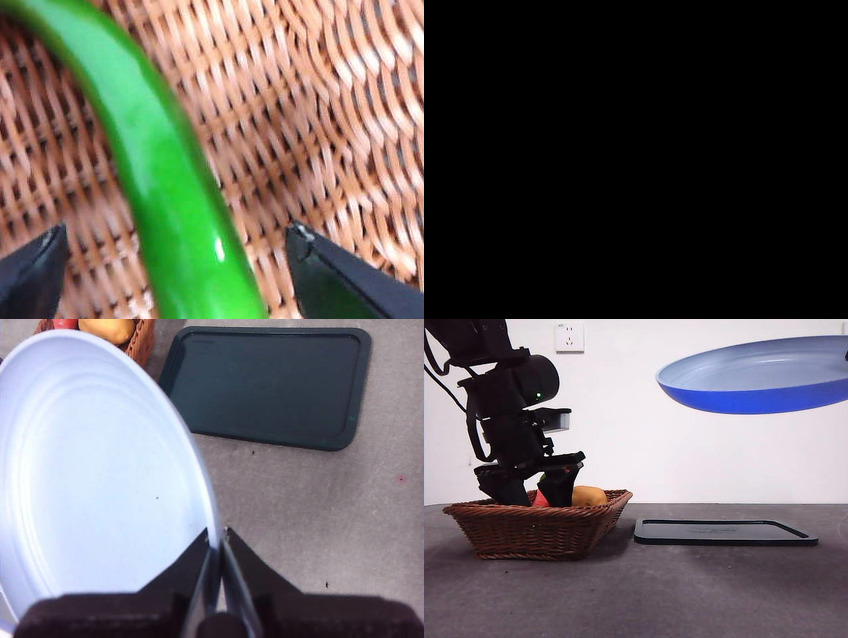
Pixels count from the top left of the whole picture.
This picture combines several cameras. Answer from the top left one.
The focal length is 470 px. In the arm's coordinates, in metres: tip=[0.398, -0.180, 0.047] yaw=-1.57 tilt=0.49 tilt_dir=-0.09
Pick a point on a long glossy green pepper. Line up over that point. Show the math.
Long glossy green pepper: pixel (151, 143)
Going straight down, the gripper lands at: (178, 238)
Gap right in the picture ≈ -0.008 m
Gap up in the picture ≈ 0.025 m
Picture right, in the arm's axes = (cos(yaw), sin(yaw)) = (cos(-1.57), sin(-1.57)) = (0.001, -1.000)
Picture up, in the arm's axes = (-sin(yaw), cos(yaw)) = (1.000, 0.001)
Move = gap right × picture right + gap up × picture up = -0.008 × (0.001, -1.000) + 0.025 × (1.000, 0.001) = (0.025, 0.008) m
New position = tip + move = (0.398, -0.180) + (0.025, 0.008) = (0.423, -0.172) m
Distance to move = √(0.025² + 0.008²) = 0.026 m
Lined up before moving (within 0.02 m)? 0.026 ≥ 0.02, so no
